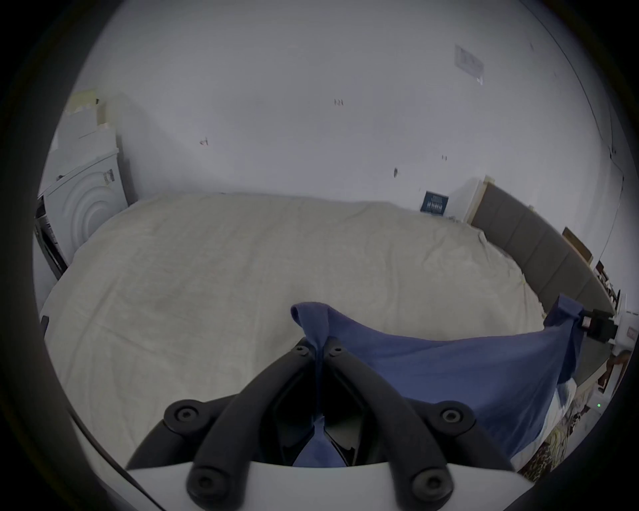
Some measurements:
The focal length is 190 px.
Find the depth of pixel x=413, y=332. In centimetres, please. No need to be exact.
35 centimetres
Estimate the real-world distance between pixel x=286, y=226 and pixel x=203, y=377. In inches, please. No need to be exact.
20 inches
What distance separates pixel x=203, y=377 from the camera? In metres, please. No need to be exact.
0.23 metres
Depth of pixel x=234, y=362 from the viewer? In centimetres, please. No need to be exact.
27 centimetres
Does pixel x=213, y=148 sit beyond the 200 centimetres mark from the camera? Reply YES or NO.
NO
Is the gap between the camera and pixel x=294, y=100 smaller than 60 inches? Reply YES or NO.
YES
